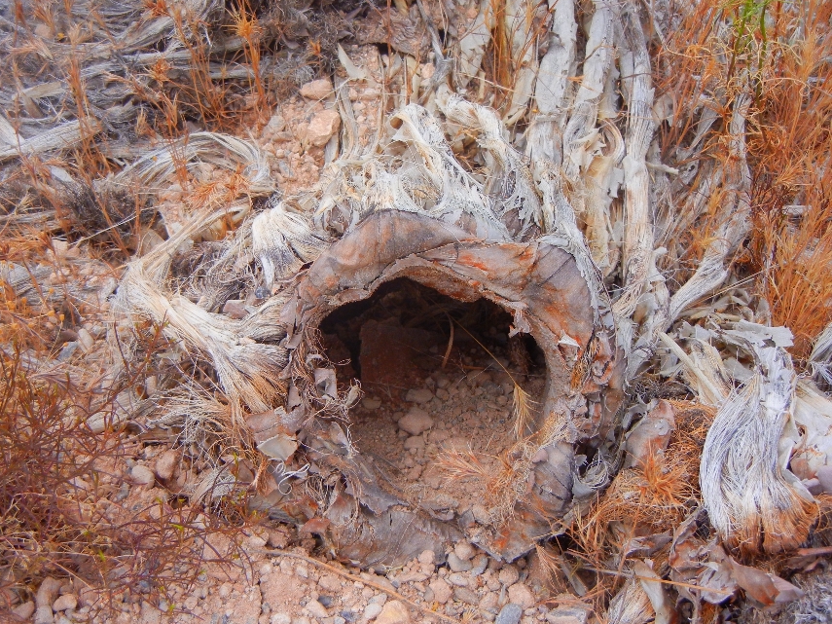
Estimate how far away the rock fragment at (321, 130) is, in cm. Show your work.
Endpoints: (332, 109), (315, 146)
True span ≈ 4.1 cm
Span in pixels = √((332 - 315)² + (146 - 109)²) = 41 px
Focal length ≈ 970 px
Distance from the camera = focal length × true span / span in pixels = 970 × 4.1 / 41 = 97.0 cm
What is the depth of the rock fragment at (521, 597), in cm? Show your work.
Endpoints: (508, 596), (534, 596)
True span ≈ 2.0 cm
Span in pixels = 534 - 508 = 26 px
Distance from the camera = focal length × true span / span in pixels = 970 × 2.0 / 26 = 74.6 cm
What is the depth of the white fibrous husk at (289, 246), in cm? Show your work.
Endpoints: (267, 287), (327, 243)
True span ≈ 6.2 cm
Span in pixels = √((327 - 267)² + (287 - 243)²) = 74 px
Distance from the camera = focal length × true span / span in pixels = 970 × 6.2 / 74 = 81.3 cm
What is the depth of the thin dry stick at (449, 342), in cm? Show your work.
Endpoints: (450, 316), (443, 369)
True span ≈ 5.0 cm
Span in pixels = √((450 - 443)² + (369 - 316)²) = 53 px
Distance from the camera = focal length × true span / span in pixels = 970 × 5.0 / 53 = 91.5 cm
